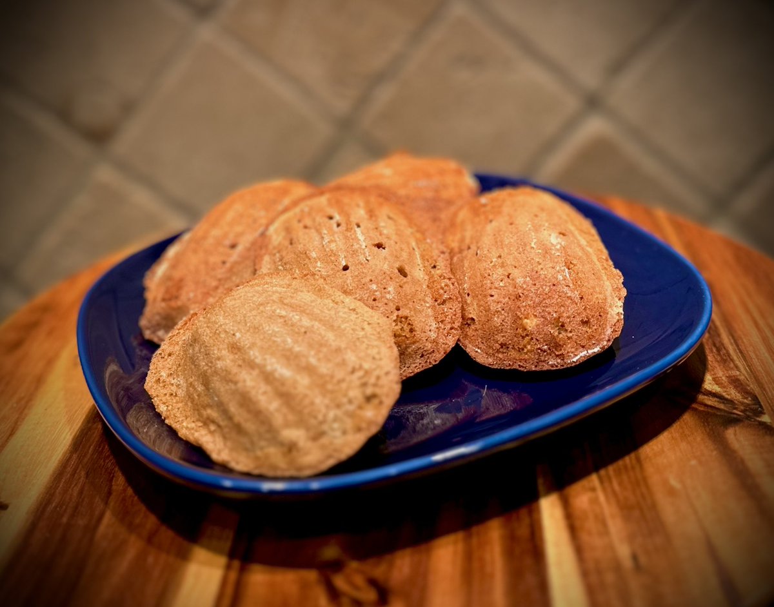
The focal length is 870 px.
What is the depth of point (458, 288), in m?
0.272
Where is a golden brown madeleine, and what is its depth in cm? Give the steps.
Pixel: (278, 378)
Edge pixels: (146, 387), (396, 366)
Span in pixels = √((396 - 146)² + (387 - 366)²) = 251 px
Actual span ≈ 6.8 cm
Distance = focal length · actual span / span in pixels = 870 · 6.8 / 251 = 23.6 cm
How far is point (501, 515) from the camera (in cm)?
22.6
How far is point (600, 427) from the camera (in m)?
0.243
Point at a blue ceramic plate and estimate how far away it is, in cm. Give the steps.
Pixel: (426, 398)
Edge pixels: (100, 412), (700, 337)
Span in pixels = √((700 - 100)² + (412 - 337)²) = 605 px
Actual span ≈ 17.4 cm
Distance = focal length · actual span / span in pixels = 870 · 17.4 / 605 = 25.0 cm
